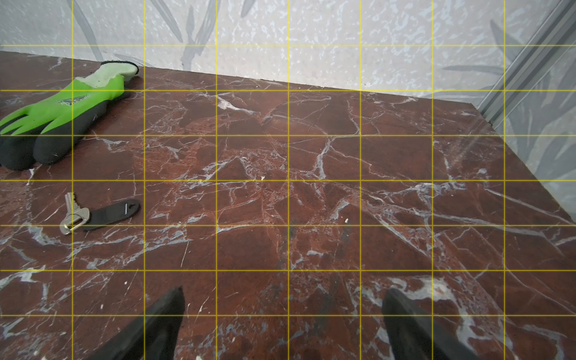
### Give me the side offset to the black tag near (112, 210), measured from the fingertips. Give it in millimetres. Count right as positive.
-166

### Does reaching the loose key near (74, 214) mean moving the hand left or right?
left

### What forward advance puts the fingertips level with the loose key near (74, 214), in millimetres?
102

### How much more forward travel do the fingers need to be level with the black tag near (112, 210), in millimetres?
109

